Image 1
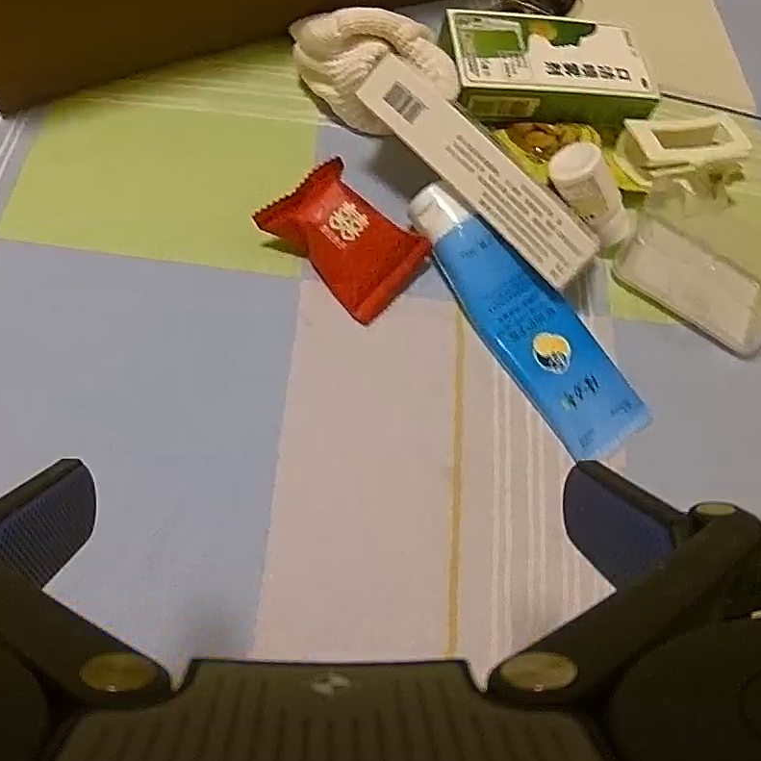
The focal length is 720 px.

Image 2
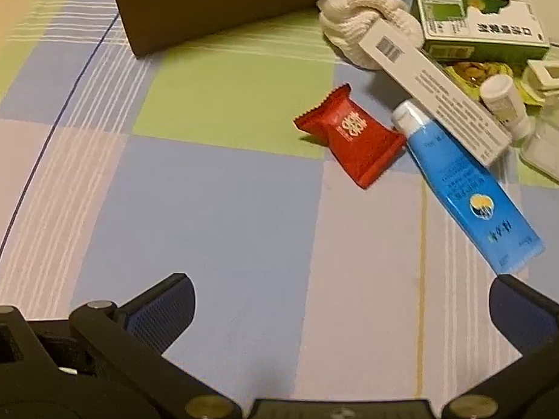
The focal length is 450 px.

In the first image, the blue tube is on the right.
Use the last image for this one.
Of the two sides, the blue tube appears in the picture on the right.
